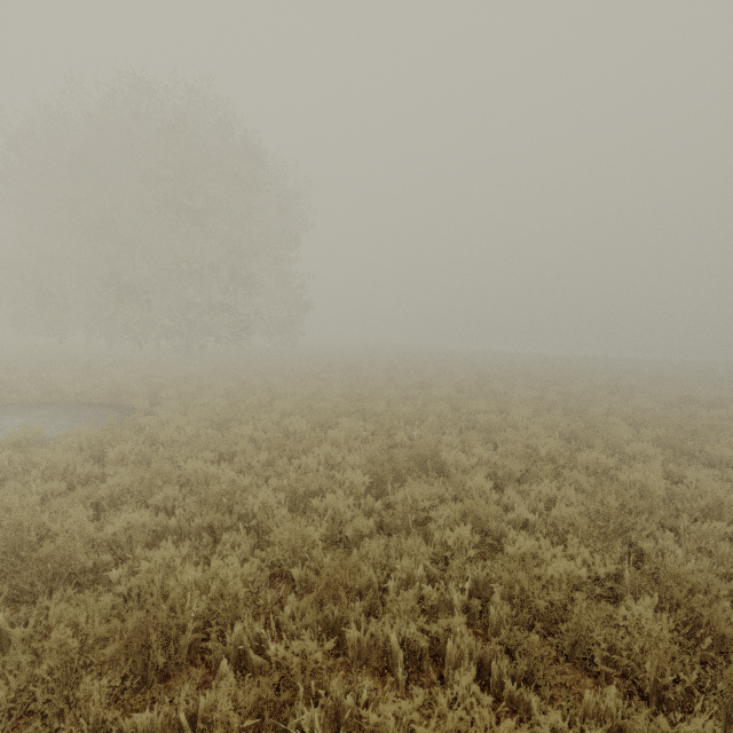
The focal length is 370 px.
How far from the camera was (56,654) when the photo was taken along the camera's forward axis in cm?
274

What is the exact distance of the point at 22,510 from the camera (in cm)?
432

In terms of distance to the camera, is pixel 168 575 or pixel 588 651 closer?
pixel 588 651

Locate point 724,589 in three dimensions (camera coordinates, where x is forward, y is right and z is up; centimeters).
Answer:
(392, 383, -238)

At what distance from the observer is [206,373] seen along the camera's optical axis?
18.0 metres

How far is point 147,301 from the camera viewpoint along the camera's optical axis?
20.2 meters

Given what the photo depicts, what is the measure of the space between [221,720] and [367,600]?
1.43 meters

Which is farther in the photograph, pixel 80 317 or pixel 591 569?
pixel 80 317

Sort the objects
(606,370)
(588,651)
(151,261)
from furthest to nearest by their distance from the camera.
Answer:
(606,370) > (151,261) > (588,651)

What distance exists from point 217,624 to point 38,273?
3313 centimetres

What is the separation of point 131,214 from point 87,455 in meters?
21.8

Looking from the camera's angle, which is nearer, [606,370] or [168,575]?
[168,575]

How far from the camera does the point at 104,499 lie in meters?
5.48

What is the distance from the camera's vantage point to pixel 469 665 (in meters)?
2.89

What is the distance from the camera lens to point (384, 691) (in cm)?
307

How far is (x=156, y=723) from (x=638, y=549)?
18.8ft

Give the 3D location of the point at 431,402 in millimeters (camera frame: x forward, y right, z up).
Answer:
(12500, 2207, -1230)

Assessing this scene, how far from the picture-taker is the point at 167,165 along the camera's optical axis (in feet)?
67.8

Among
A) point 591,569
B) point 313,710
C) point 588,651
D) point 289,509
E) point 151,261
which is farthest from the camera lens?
point 151,261

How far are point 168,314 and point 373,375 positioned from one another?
1662 cm

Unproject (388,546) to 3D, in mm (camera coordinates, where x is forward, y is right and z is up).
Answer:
(4848, 295, -2386)

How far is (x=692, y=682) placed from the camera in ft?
9.61
